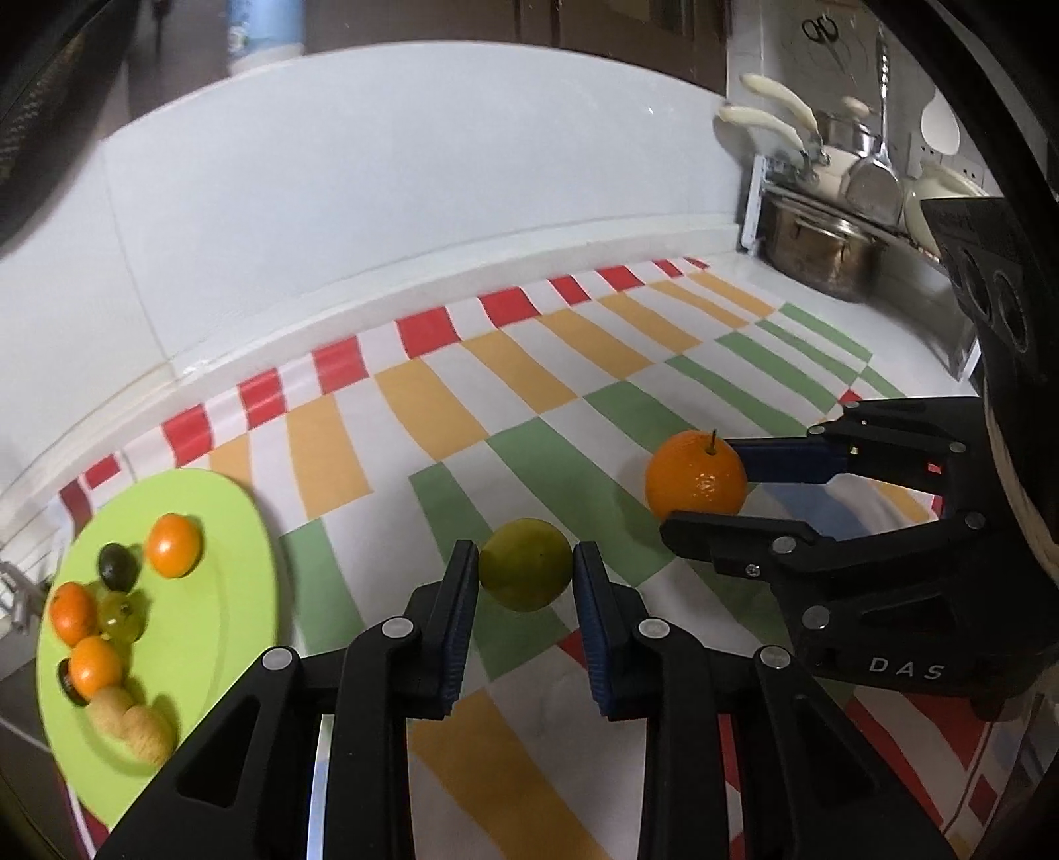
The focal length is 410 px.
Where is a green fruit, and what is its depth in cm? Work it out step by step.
Pixel: (527, 559)
Opposite edges: (493, 597), (559, 531)
Apparent size = √((559 - 493)² + (597 - 531)²) = 93 px
Real size ≈ 2.8 cm
Depth = focal length · real size / apparent size = 410 · 2.8 / 93 = 12.3 cm
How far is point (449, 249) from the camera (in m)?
0.311
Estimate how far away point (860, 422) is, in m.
0.128
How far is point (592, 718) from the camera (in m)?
0.123
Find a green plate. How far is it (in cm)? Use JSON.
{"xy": [211, 619], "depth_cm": 13.9}
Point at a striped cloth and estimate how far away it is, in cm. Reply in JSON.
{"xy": [431, 428], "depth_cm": 23.8}
